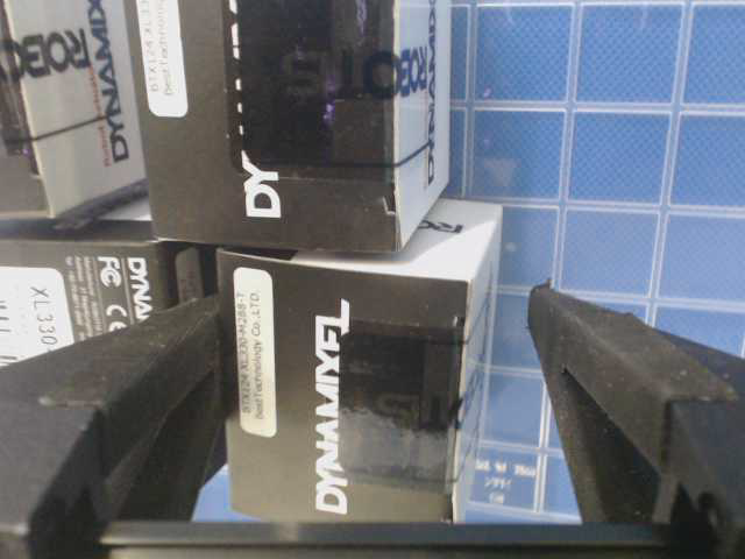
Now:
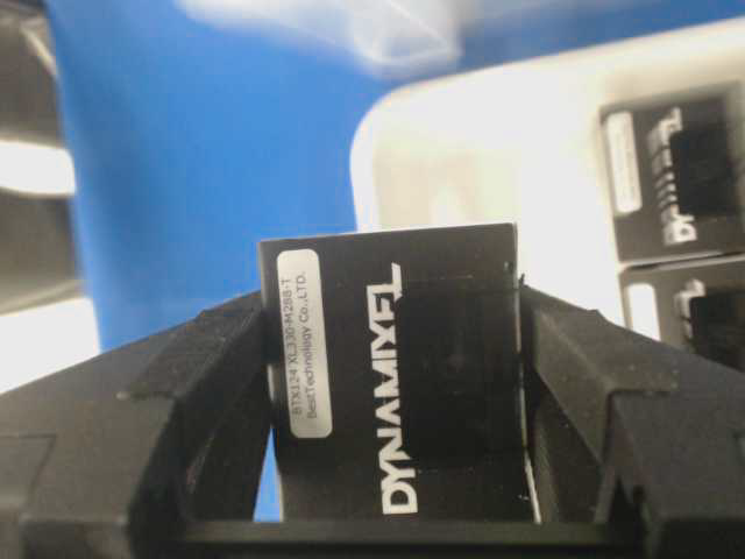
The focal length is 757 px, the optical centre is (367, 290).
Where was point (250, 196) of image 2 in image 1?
out of view
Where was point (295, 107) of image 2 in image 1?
out of view
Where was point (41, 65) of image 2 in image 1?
out of view
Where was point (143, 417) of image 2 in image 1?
on the gripper
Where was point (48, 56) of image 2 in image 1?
out of view
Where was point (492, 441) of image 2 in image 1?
moved
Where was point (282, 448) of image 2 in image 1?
moved
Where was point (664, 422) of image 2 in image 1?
on the gripper
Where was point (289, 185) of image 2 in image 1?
out of view
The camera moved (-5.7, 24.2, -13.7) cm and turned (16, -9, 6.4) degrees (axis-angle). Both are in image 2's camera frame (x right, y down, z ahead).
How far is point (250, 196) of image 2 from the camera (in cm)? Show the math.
Same point in image 1: out of view, so can't triangulate
Depth ≈ 38.0 cm
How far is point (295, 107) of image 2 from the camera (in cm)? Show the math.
Same point in image 1: out of view, so can't triangulate
Depth ≈ 36.8 cm
